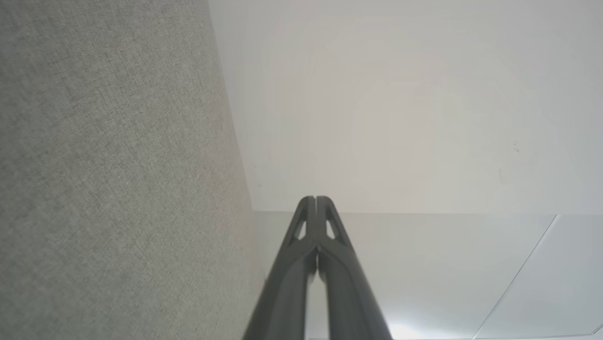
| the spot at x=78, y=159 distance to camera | 0.15 metres |
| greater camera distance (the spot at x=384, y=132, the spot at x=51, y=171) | the spot at x=384, y=132 |
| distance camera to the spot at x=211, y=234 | 0.31 metres |
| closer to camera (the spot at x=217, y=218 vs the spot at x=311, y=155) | the spot at x=217, y=218 |
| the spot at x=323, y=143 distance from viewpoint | 0.55 metres |
